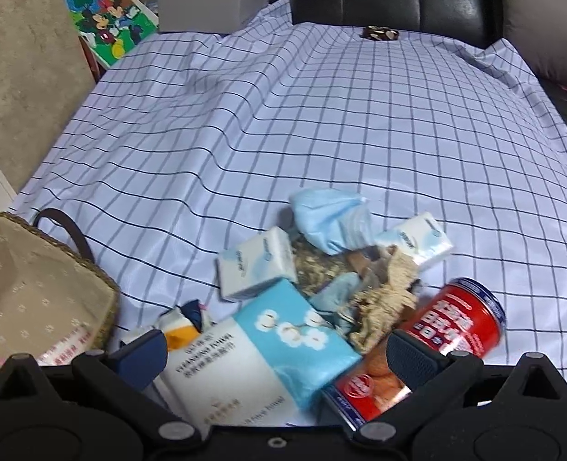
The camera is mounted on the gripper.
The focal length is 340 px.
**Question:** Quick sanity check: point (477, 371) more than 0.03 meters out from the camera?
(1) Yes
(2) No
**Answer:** 1

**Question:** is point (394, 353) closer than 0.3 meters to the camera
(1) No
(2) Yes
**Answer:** 2

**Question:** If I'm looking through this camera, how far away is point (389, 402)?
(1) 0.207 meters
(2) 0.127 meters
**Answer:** 1

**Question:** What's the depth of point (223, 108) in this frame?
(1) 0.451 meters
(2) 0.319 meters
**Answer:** 1

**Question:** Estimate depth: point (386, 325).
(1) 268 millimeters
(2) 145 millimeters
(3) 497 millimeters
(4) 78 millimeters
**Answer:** 1

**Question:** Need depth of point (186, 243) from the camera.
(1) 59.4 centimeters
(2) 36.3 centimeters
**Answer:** 2

